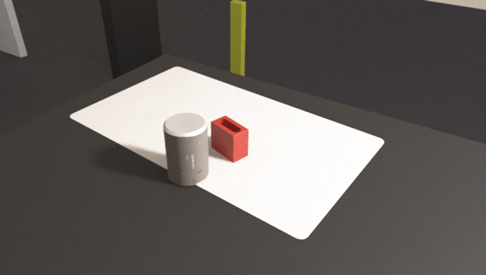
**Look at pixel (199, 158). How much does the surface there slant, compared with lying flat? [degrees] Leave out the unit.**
90

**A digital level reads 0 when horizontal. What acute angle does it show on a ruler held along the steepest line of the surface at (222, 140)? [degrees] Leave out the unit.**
90

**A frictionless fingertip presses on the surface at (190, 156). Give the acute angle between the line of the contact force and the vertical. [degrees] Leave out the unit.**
90

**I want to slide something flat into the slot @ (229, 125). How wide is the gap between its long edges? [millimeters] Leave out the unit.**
19

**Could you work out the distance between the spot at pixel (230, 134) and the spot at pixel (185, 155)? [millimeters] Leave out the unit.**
107

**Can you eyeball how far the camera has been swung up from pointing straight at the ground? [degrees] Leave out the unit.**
56

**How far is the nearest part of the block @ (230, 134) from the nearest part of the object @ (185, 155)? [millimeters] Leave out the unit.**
46

